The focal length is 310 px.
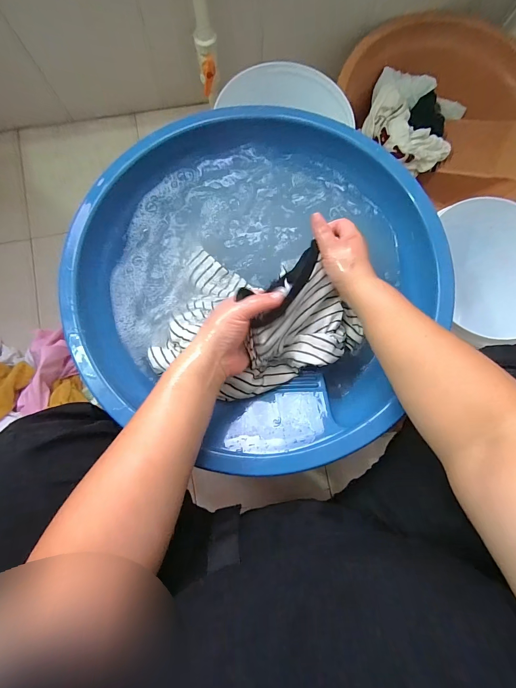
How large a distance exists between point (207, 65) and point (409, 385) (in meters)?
0.780

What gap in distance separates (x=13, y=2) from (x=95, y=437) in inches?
32.72

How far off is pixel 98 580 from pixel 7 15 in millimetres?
948

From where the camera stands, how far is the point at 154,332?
44.6cm

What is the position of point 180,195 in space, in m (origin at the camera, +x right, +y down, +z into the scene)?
(-0.116, -0.223, 0.471)

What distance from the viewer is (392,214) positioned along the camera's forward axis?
45.0cm

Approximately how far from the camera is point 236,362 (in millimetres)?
342

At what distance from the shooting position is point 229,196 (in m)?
0.469

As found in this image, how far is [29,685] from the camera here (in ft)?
0.567

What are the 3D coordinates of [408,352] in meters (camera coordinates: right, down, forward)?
(0.153, 0.008, 0.318)

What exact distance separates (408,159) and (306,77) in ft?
1.006

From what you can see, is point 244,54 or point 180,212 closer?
point 180,212

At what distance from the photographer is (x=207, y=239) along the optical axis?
45.8 centimetres

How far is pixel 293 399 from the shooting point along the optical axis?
392mm

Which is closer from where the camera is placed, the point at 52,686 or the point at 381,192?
the point at 52,686

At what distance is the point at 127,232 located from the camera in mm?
462

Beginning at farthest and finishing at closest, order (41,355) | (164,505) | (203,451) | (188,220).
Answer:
1. (41,355)
2. (188,220)
3. (203,451)
4. (164,505)

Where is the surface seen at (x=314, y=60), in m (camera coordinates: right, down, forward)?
(0.141, -0.712, 0.787)

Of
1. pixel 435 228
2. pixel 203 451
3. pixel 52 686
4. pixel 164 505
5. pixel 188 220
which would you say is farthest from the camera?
pixel 188 220

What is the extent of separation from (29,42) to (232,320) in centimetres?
80.2

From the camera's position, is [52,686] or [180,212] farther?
[180,212]

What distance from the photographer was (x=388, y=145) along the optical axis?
713 millimetres

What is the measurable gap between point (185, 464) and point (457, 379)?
0.851 ft
